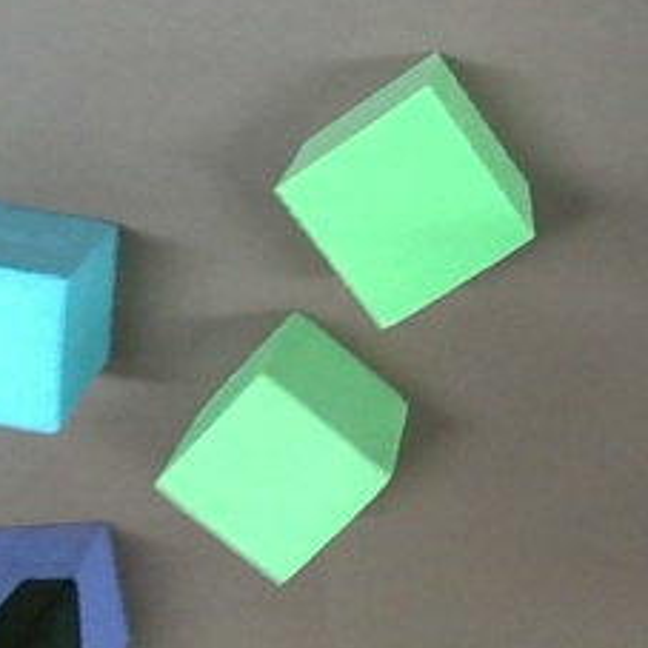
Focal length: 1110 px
Q1. need width of the green block seen at x=286, y=455
In centimetres, please. Return JSON.
A1. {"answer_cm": 8.1}

Q2. From where this photo was taken, how far away is the green block seen at x=286, y=455, in centimetres? Return JSON.
A2. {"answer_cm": 38.2}

